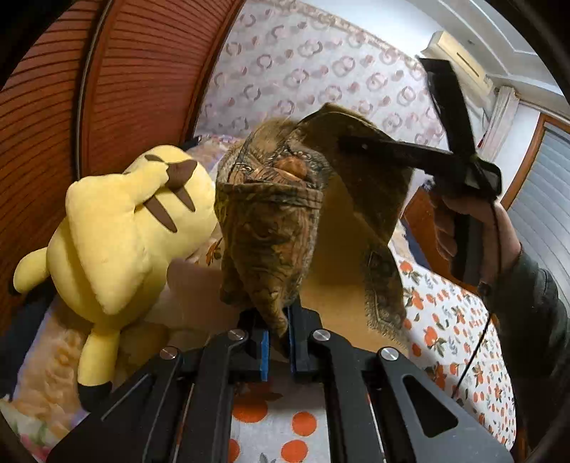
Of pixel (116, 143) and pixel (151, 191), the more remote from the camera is pixel (116, 143).
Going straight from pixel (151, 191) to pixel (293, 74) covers 70.3 inches.
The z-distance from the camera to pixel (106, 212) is 7.9 inches.
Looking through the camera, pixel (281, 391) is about 4.9 inches away.
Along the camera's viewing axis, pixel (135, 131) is 20.7 inches out.
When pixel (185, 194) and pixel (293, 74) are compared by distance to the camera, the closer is pixel (185, 194).
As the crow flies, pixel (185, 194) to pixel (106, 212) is 6.6 inches.
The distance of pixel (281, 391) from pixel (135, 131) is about 29.7 inches.
